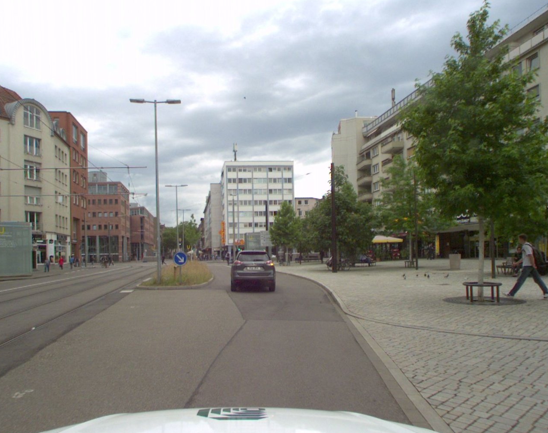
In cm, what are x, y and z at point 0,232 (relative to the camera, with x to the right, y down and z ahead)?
(-2195, 118, 3115)

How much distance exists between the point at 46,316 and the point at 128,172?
19.7 meters

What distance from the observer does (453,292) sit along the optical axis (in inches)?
573

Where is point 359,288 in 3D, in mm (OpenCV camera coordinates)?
(3300, 2851, 16956)

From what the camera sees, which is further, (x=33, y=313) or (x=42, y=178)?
(x=42, y=178)

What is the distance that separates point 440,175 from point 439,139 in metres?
1.35

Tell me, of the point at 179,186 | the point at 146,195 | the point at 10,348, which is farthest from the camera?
the point at 179,186

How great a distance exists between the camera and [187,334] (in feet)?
24.5

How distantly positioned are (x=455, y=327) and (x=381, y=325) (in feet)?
4.45

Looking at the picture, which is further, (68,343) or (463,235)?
(463,235)

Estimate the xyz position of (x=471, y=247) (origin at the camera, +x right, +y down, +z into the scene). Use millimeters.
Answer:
(20451, 3381, 46924)

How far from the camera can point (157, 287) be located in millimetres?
17363

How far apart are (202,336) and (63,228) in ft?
175

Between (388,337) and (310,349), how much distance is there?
1.83 meters

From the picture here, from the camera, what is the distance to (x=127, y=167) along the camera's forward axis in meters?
28.2

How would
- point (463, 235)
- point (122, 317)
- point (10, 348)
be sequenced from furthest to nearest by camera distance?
point (463, 235) > point (122, 317) > point (10, 348)

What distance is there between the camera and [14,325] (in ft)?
26.8

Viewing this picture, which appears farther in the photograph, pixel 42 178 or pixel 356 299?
pixel 42 178

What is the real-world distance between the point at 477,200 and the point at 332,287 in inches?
295

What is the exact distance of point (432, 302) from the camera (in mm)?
12003

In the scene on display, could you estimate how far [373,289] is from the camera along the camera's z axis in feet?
55.1

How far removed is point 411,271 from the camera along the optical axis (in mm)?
27985

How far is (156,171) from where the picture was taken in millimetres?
19205
